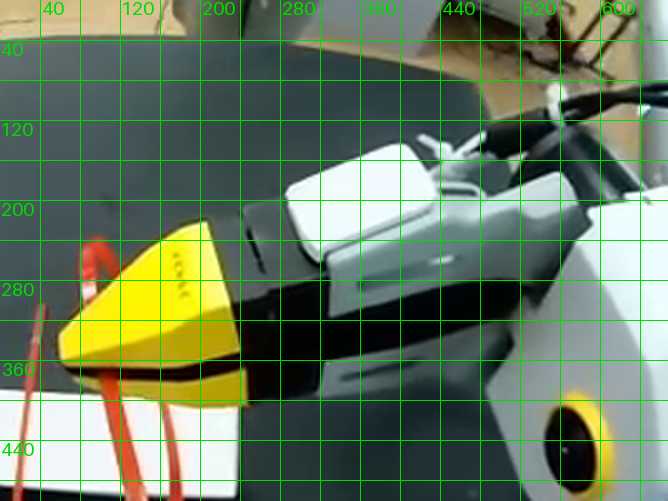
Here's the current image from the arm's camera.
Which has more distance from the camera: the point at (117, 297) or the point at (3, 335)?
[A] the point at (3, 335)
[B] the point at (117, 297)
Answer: [A]
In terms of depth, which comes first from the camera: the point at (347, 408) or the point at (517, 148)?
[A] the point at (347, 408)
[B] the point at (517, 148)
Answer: [B]
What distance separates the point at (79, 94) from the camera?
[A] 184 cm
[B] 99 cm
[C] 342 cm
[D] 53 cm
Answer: [D]
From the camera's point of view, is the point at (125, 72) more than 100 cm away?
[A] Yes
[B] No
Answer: [B]
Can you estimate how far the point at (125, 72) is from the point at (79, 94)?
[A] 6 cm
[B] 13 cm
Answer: [A]
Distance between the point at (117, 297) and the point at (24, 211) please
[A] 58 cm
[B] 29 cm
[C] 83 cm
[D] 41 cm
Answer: [D]
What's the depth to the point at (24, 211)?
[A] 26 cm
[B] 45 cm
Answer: [B]
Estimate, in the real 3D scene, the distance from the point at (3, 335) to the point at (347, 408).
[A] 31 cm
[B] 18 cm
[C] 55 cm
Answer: [A]
